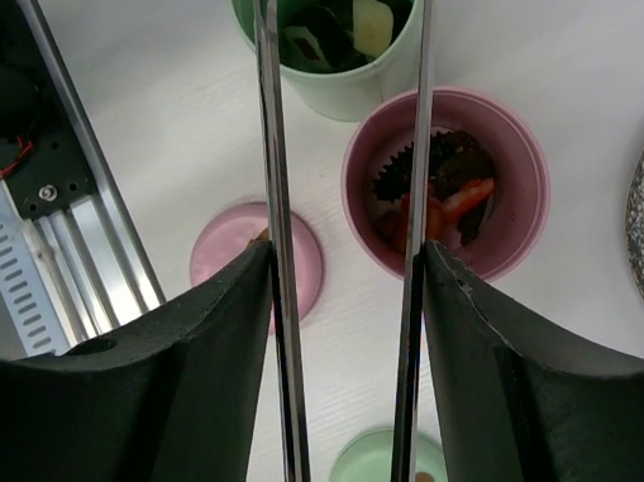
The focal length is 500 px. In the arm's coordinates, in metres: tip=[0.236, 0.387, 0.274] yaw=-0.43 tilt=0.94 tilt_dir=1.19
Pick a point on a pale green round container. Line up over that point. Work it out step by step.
Pale green round container: at (366, 459)
Going straight down, the gripper lands at: (363, 235)
Error right in the image: about -0.004 m
Error up in the image: about -0.180 m
Image right, in the arm's axes = (cos(yaw), sin(yaw)) = (cos(-0.43), sin(-0.43)) = (0.909, -0.417)
Image up, in the arm's axes = (-sin(yaw), cos(yaw)) = (0.417, 0.909)
Move = error right * image right + error up * image up = -0.004 * (0.909, -0.417) + (-0.180) * (0.417, 0.909) = (-0.079, -0.162) m
Target = tip + move = (0.236, 0.387) + (-0.079, -0.162) = (0.157, 0.225) m
Length of the move = sqrt((-0.079)^2 + (-0.162)^2) = 0.180 m
Already lined up (within 0.02 m)? 0.180 >= 0.02, so no
